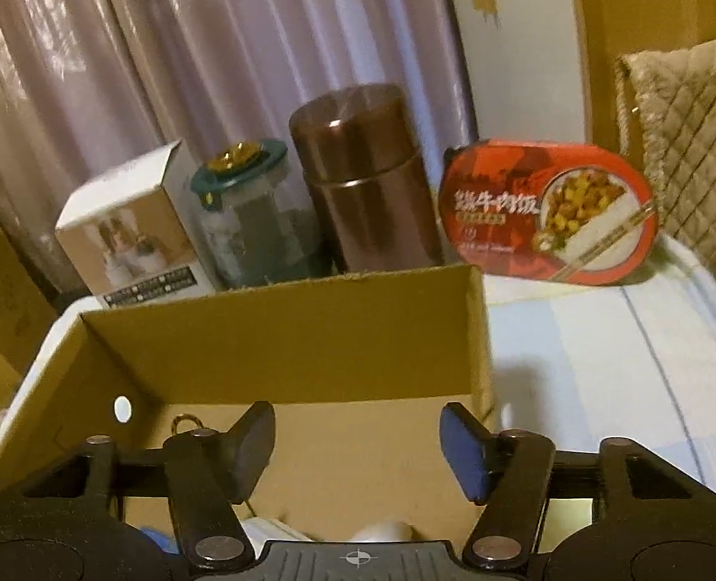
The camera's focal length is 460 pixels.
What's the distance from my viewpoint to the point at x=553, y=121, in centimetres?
Somewhere near 57.6 cm.
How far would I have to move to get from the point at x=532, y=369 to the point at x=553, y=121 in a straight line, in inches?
About 15.2 in, straight-line.
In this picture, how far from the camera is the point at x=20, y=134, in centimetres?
The camera is 125.8 cm from the point at x=20, y=134.
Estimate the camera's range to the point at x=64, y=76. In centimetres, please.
Close to 115.2 cm.
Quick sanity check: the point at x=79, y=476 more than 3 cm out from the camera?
yes
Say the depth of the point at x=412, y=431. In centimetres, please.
Maybe 34.7 cm.
